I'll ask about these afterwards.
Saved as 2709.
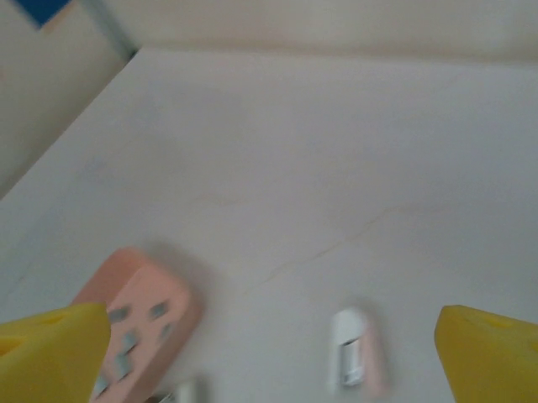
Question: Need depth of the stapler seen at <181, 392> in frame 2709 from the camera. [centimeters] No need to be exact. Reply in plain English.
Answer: Roughly 31 cm.

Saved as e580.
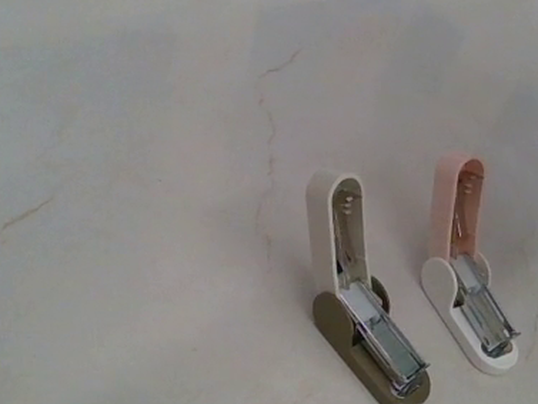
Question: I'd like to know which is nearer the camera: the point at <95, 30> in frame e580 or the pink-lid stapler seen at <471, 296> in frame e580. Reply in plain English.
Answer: That would be the pink-lid stapler seen at <471, 296> in frame e580.

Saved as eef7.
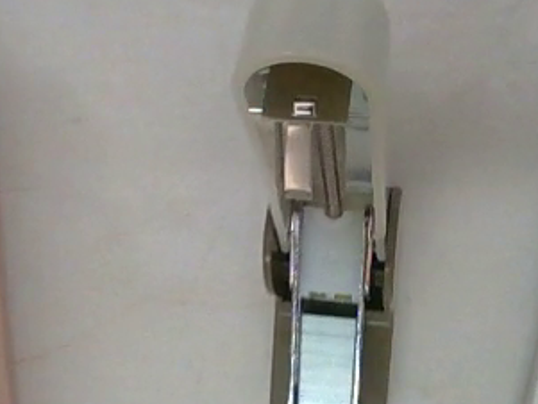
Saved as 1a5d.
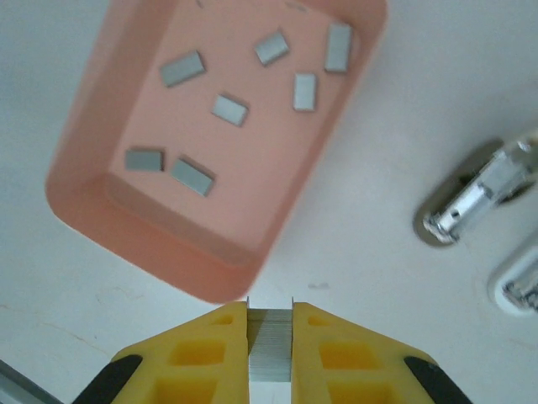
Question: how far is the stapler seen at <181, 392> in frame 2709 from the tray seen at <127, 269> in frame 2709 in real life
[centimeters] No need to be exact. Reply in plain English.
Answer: Around 17 cm, point to point.

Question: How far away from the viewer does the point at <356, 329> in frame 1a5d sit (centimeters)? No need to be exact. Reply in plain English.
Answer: Approximately 7 cm.

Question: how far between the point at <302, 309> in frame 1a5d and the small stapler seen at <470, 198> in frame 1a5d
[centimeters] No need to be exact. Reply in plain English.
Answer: 14 cm

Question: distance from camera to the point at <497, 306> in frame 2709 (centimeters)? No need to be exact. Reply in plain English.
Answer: Roughly 27 cm from the viewpoint.

